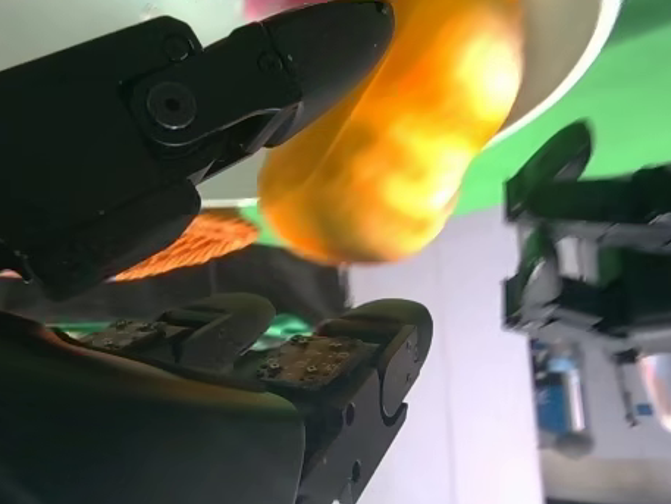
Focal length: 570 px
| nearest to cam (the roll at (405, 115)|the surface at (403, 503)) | The roll at (405, 115) |
